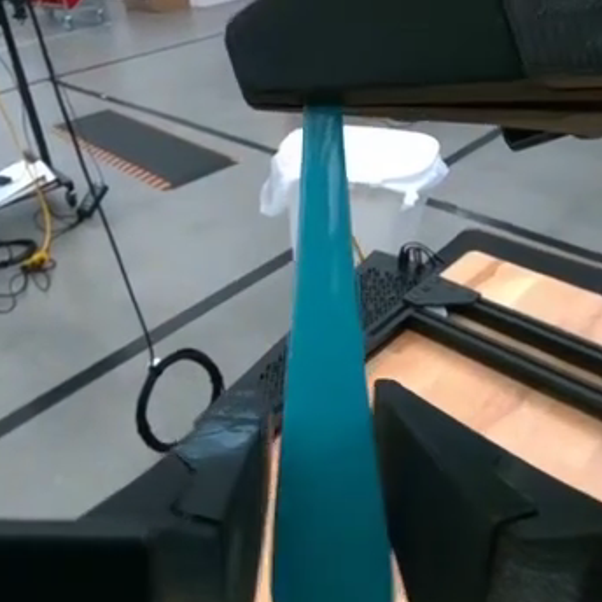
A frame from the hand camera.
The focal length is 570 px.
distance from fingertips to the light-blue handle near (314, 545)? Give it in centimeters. 3.2 cm
